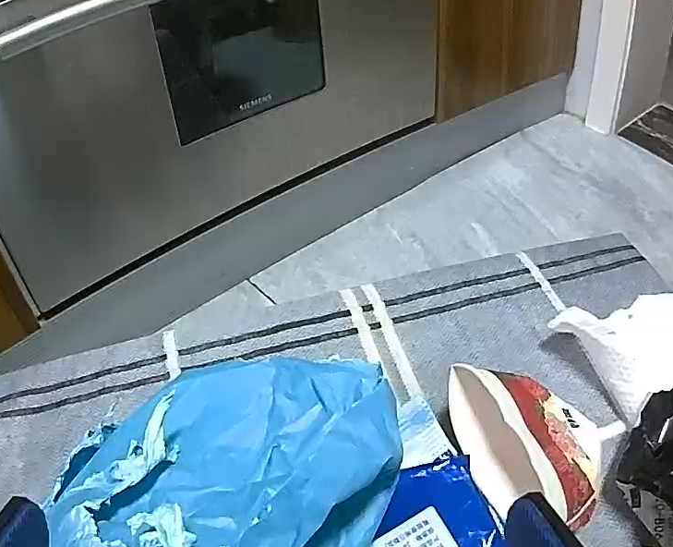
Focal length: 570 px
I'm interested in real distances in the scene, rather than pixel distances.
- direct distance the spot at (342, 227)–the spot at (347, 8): 31.4 cm
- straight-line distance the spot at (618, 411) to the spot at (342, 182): 52.5 cm
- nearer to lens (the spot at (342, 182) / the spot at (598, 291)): the spot at (598, 291)
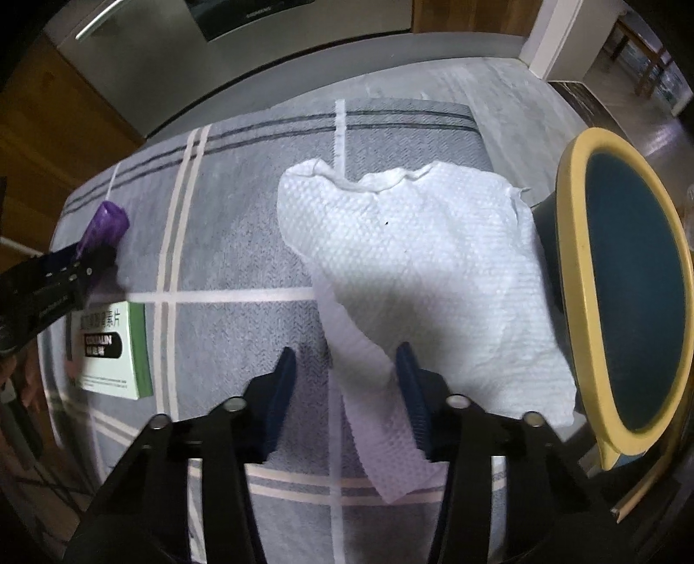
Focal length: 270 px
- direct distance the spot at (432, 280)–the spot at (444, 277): 0.7 cm
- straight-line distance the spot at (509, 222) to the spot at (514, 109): 55.1 cm
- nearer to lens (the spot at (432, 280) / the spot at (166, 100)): the spot at (432, 280)
